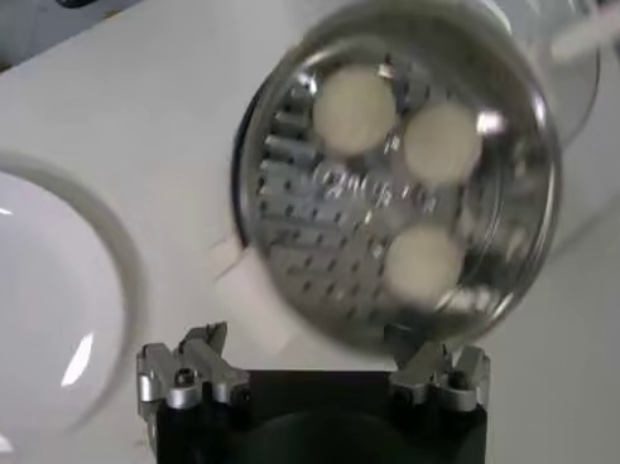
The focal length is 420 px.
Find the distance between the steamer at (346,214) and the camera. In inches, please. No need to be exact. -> 16 in
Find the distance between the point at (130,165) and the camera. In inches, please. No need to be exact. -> 19 in
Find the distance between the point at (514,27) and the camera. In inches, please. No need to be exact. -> 26 in
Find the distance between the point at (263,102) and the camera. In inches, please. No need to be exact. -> 12 in
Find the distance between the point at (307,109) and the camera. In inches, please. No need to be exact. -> 15 in
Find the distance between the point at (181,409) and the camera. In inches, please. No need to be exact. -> 5 in
